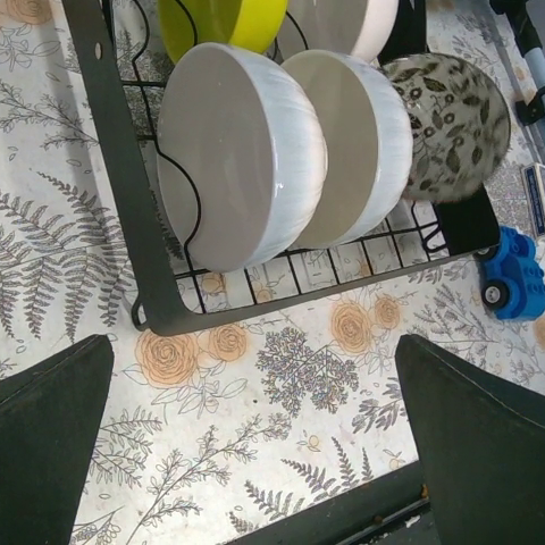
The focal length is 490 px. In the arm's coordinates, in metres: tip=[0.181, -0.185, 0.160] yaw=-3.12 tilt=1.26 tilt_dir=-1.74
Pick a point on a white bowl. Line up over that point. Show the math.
White bowl: pixel (240, 133)
Where the gripper would land: (121, 387)
Error right in the image ≈ 0.018 m
Error up in the image ≈ 0.111 m
Image right, in the arm's axes = (cos(yaw), sin(yaw)) = (cos(-3.12), sin(-3.12)) = (-1.000, -0.022)
Image up, in the arm's axes = (-sin(yaw), cos(yaw)) = (0.022, -1.000)
Move = error right · image right + error up · image up = 0.018 · (-1.000, -0.022) + 0.111 · (0.022, -1.000) = (-0.016, -0.111) m
Goal = tip + move = (0.181, -0.185) + (-0.016, -0.111) = (0.165, -0.296) m
Length of the move = √((-0.016)² + (-0.111)²) = 0.112 m
Lined up before moving (within 0.02 m)? 0.112 ≥ 0.02, so no
